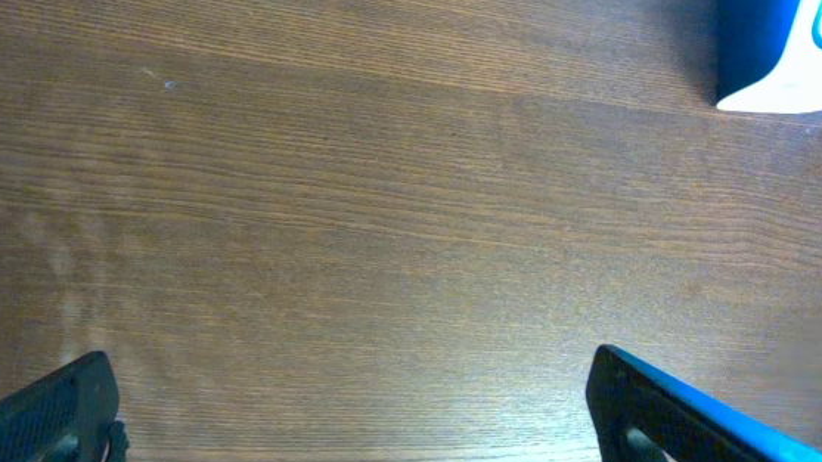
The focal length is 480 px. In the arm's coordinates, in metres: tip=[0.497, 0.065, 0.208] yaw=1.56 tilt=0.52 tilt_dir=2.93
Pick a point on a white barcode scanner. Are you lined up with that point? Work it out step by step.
White barcode scanner: pixel (772, 5)
Going straight down, the gripper lands at: (316, 275)
Offset right in the picture: about 0.284 m
Offset up in the picture: about 0.173 m
Picture right, in the arm's axes = (cos(yaw), sin(yaw)) = (cos(1.56), sin(1.56)) = (0.011, 1.000)
Picture up, in the arm's axes = (-sin(yaw), cos(yaw)) = (-1.000, 0.011)
Move = offset right * picture right + offset up * picture up = 0.284 * (0.011, 1.000) + 0.173 * (-1.000, 0.011) = (-0.170, 0.286) m
Target = tip + move = (0.497, 0.065) + (-0.170, 0.286) = (0.327, 0.351) m
Length of the move = sqrt((-0.170)^2 + 0.286^2) = 0.333 m
Lined up (within 0.02 m)? 0.333 >= 0.02, so no
